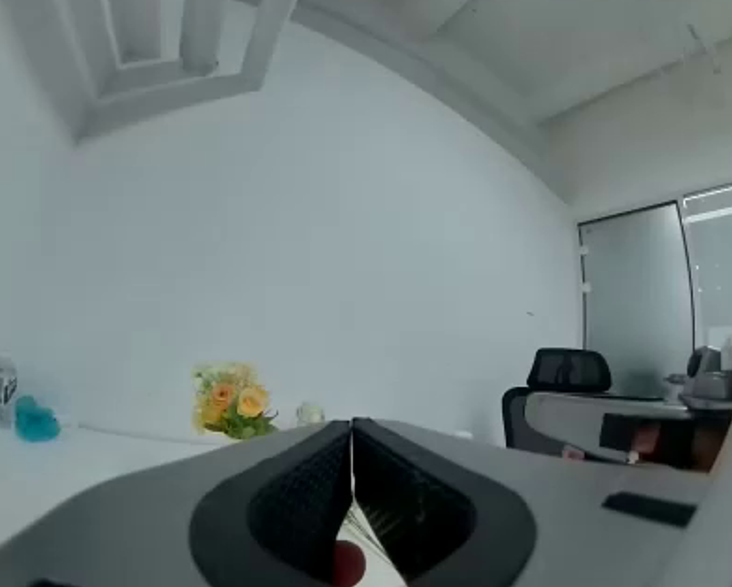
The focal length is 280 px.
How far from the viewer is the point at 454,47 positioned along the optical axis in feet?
5.61

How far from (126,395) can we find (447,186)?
5.082 feet

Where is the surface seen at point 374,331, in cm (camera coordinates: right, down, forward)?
(3.2, 14.5, 105.9)

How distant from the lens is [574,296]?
209.2cm

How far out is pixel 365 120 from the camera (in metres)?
1.11

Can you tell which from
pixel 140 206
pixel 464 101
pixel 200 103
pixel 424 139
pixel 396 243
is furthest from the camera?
pixel 464 101

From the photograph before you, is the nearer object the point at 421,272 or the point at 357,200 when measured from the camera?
the point at 357,200

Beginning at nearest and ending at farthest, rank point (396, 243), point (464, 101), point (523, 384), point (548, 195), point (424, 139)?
point (396, 243) < point (424, 139) < point (523, 384) < point (464, 101) < point (548, 195)

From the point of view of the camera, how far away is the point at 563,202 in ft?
7.13

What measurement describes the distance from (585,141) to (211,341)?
3.29m

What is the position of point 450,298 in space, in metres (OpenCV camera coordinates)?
(0.392, 0.024, 1.284)

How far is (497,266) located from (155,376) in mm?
1620

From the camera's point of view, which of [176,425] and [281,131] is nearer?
[176,425]

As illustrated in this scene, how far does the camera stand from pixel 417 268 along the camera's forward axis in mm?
1189

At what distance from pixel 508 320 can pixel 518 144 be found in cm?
140.0

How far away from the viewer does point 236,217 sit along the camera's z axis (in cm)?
82.0

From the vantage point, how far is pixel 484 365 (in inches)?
54.71

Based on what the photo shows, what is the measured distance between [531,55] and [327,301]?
2489mm

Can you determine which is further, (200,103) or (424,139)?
(424,139)

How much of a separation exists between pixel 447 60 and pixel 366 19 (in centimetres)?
68.1

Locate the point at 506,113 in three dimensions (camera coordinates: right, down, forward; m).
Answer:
(1.243, -1.531, 2.046)

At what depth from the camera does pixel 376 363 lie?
1.05 meters

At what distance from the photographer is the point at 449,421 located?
123.7 centimetres
